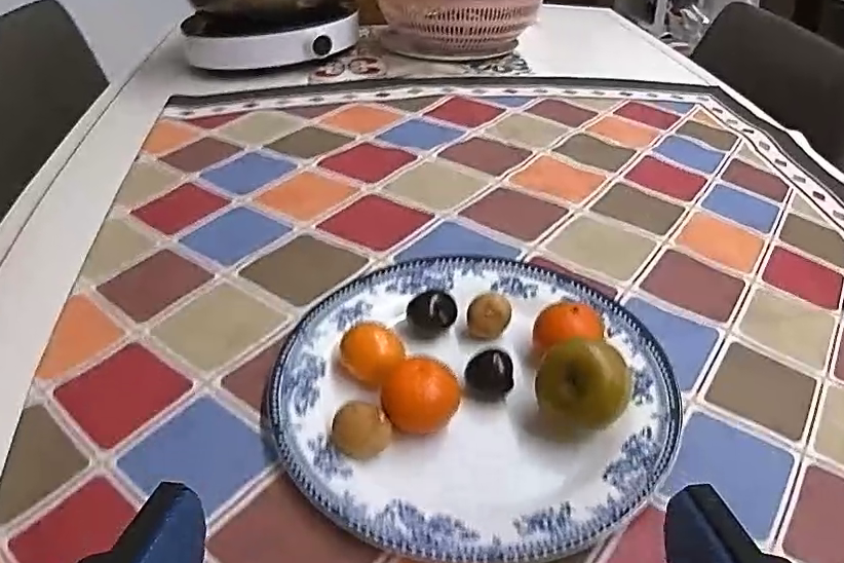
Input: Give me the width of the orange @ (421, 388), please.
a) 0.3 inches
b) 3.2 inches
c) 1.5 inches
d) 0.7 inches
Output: c
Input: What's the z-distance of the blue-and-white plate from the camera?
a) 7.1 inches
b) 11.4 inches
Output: b
